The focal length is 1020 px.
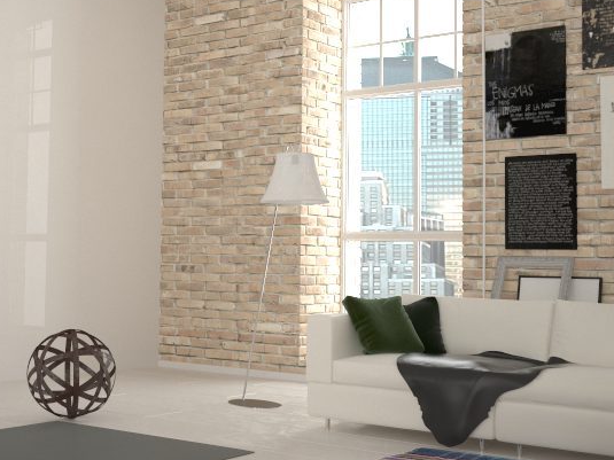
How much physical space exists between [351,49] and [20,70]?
301 centimetres

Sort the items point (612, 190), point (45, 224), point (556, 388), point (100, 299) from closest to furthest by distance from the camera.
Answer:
point (556, 388) < point (612, 190) < point (45, 224) < point (100, 299)

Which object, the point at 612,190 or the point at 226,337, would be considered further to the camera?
the point at 226,337

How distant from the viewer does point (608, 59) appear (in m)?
7.41

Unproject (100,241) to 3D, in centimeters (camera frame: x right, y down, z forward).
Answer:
(-181, 10, 886)

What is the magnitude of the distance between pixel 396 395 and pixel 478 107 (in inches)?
114

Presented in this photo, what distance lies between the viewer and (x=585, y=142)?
24.5 feet

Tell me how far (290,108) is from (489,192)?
1.92 m

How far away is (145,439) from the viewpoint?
5481mm

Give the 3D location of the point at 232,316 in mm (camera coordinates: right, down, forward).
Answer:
(-665, 760, 9069)

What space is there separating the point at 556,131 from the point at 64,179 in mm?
3917

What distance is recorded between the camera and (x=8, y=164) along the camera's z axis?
7.97 m

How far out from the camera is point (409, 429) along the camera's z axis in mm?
6280

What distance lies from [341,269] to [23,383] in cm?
301

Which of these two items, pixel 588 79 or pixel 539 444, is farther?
pixel 588 79

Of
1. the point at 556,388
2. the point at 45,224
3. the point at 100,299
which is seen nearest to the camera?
the point at 556,388

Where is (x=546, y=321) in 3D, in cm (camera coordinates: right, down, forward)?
(138, 53, 624)

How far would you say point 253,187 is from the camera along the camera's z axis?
29.5ft

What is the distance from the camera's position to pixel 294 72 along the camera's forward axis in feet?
28.9

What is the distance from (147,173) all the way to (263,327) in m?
1.82

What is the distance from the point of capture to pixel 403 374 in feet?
19.0

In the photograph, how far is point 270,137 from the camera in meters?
8.93
